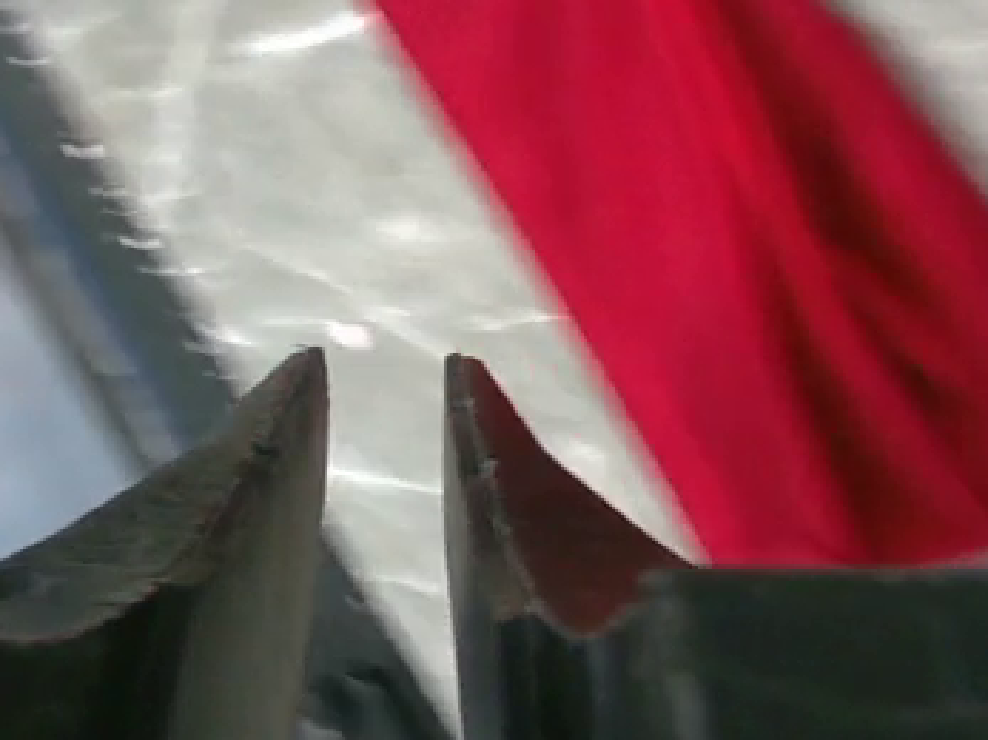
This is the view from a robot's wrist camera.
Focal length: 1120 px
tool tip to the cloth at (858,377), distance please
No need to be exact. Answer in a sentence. The gap between the jaw tips and the cloth at (858,377) is about 0.08 m.
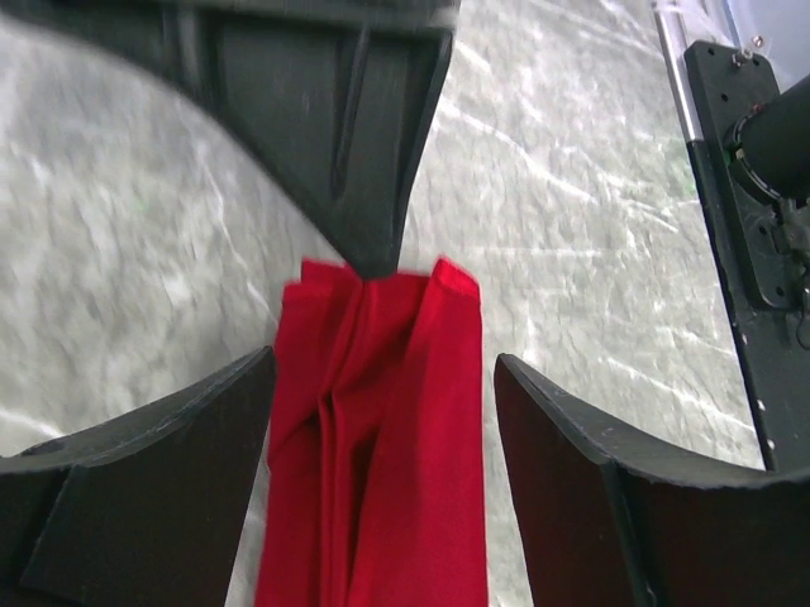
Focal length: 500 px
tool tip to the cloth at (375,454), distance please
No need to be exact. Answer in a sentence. The gap between the jaw tips and the cloth at (375,454) is about 0.06 m.
